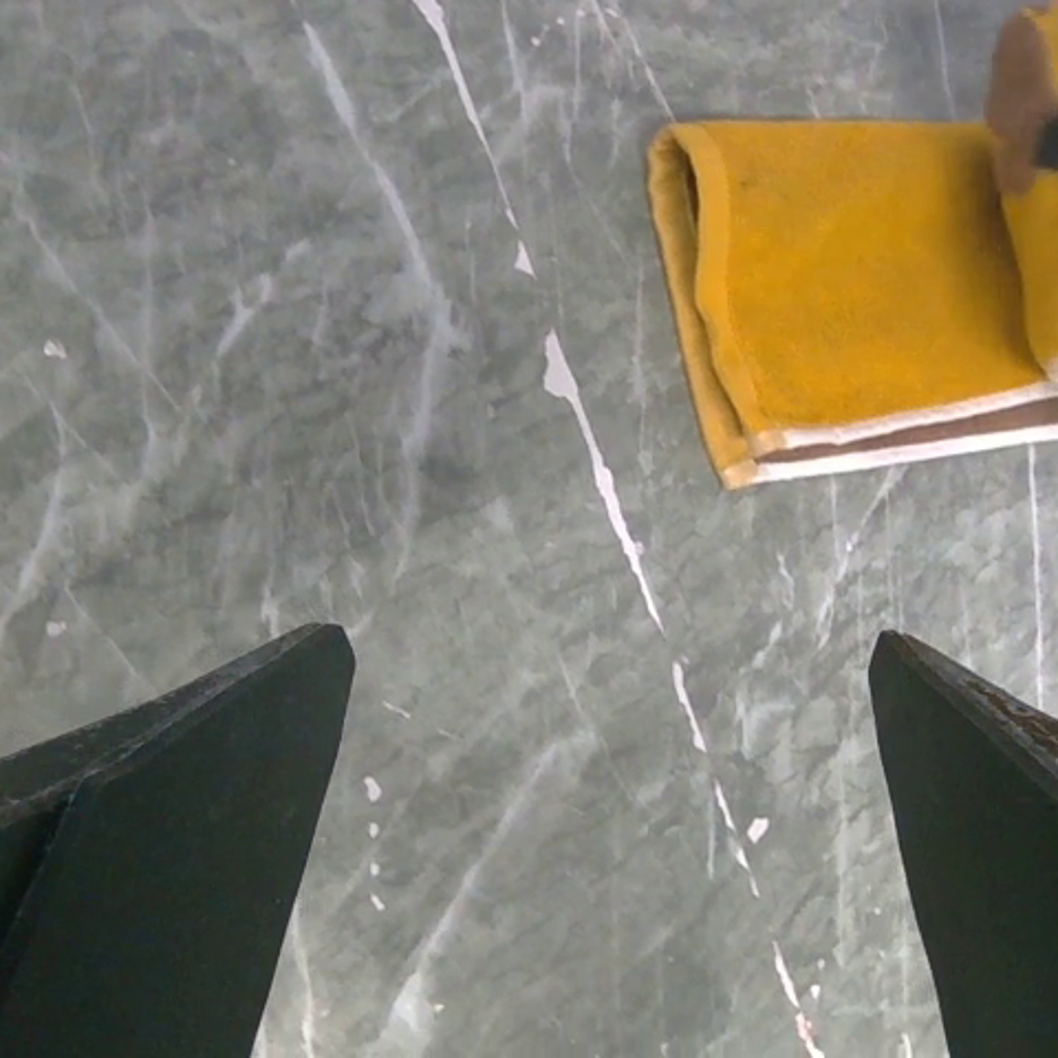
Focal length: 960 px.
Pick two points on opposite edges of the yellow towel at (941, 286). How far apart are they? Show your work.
Real span ≈ 12.8 cm
Edges: (917, 124), (966, 450)
Span in the image = √((966 - 917)² + (450 - 124)²) = 330 px
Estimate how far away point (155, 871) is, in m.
0.091
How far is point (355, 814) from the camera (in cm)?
26.0
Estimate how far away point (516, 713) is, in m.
0.284
